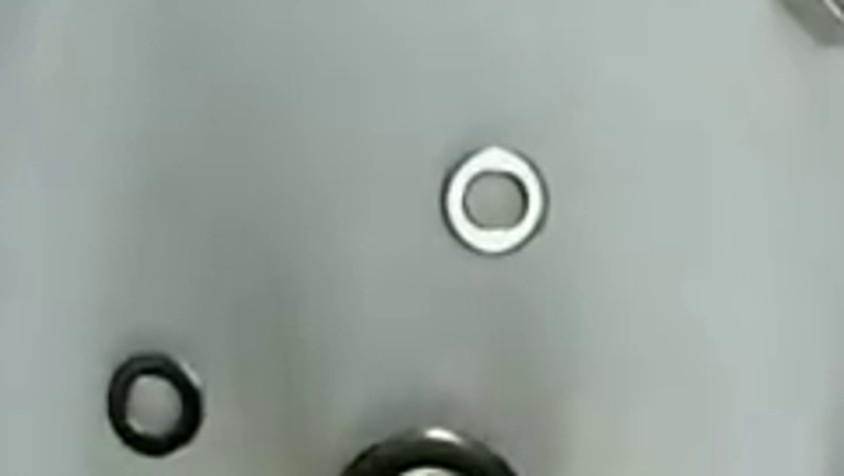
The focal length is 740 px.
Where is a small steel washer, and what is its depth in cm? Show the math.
Position in the image: (492, 239)
Opposite edges: (493, 148), (493, 253)
Apparent size = 253 - 148 = 105 px
Physical size ≈ 1.9 cm
Distance from the camera = focal length * physical size / apparent size = 740 * 1.9 / 105 = 13.4 cm
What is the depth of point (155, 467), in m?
0.126
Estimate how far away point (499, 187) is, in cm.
13.3
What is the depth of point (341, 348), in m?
0.129
